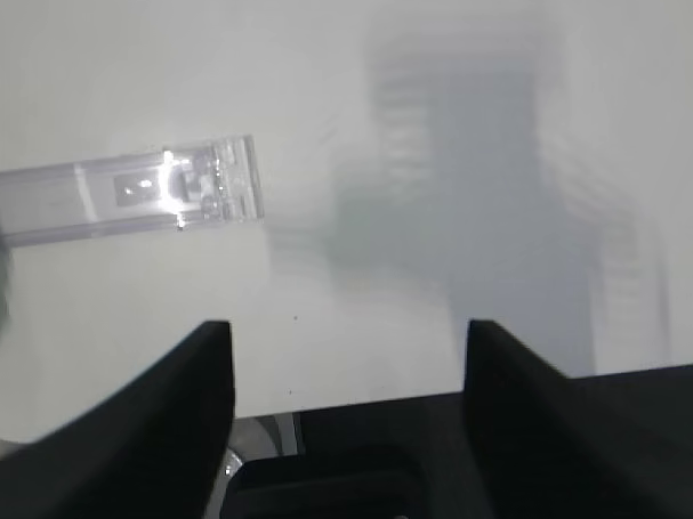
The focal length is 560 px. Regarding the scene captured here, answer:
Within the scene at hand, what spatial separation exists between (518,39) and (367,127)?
0.076 m

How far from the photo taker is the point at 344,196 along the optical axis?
0.822ft

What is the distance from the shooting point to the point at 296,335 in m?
0.263

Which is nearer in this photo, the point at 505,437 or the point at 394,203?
the point at 505,437

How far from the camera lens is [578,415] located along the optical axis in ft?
0.265

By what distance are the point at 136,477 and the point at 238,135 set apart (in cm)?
19.1

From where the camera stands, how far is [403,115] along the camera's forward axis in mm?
245

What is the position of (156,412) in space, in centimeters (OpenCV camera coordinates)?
(-2.7, 2.2, 8.2)

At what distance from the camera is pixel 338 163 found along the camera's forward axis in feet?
0.812

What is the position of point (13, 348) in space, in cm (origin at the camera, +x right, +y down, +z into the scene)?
(-15.1, 4.0, 25.7)

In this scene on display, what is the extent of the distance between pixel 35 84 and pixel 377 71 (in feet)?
0.472

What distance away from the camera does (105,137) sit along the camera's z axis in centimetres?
24.0

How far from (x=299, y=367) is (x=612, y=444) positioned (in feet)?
0.666

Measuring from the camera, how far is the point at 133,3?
0.230 meters

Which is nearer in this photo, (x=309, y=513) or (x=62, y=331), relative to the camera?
(x=62, y=331)

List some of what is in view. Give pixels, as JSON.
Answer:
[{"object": "clear holder", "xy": [130, 197]}]

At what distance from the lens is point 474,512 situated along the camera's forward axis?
0.956ft

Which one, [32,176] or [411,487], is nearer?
[32,176]
